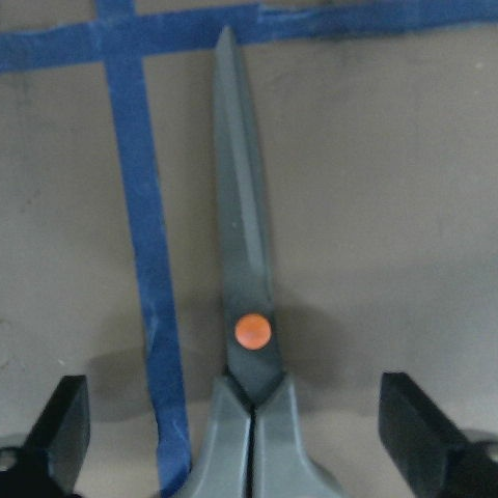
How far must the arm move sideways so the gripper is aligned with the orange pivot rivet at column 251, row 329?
right 0.4 cm
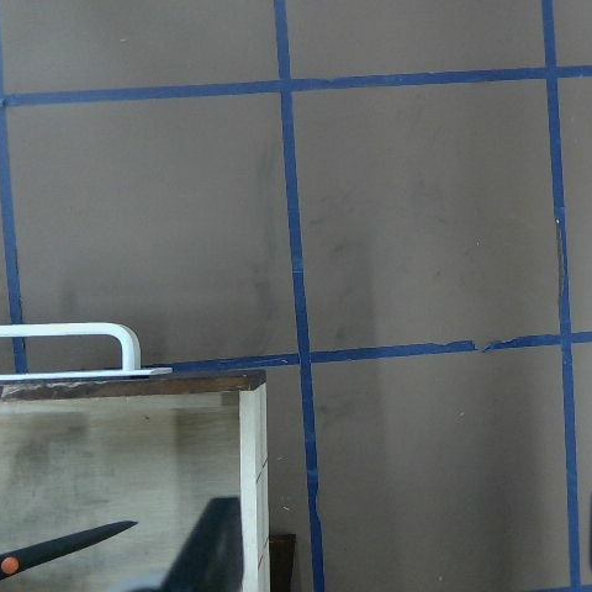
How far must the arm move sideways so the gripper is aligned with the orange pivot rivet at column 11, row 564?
left 23.2 cm
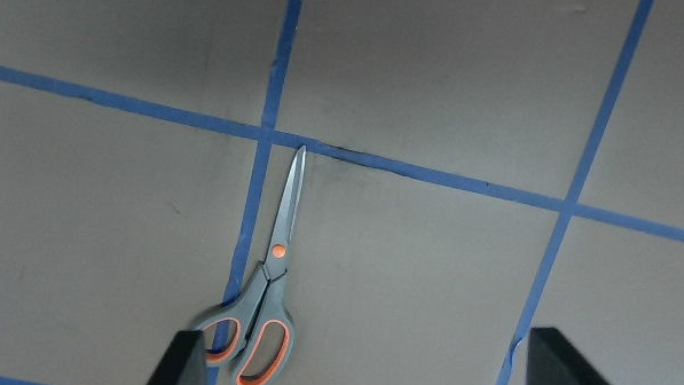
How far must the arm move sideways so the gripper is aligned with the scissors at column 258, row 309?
left 6.1 cm
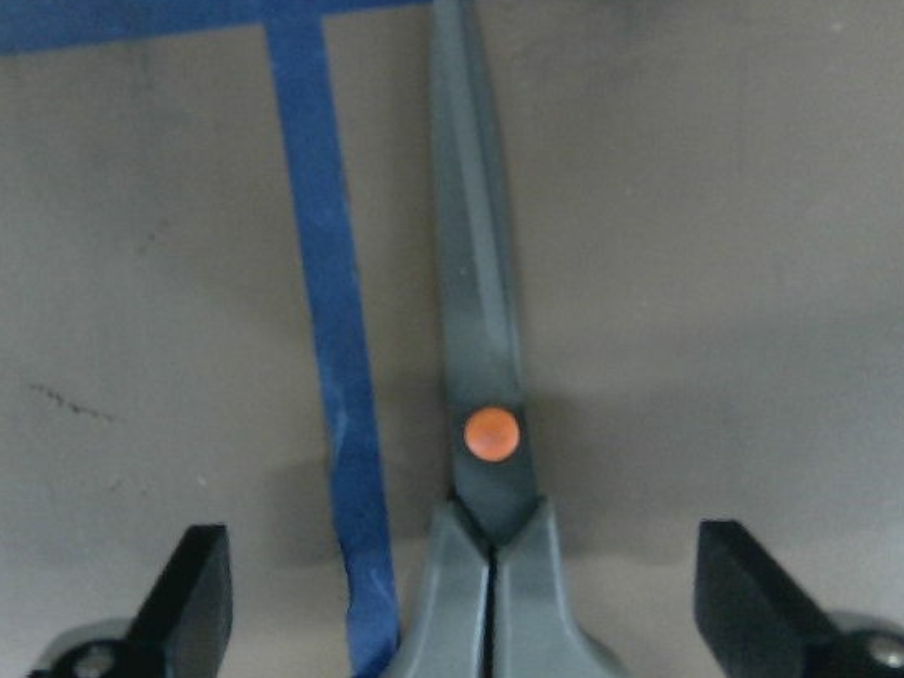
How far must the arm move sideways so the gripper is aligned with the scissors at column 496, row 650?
right 0.7 cm
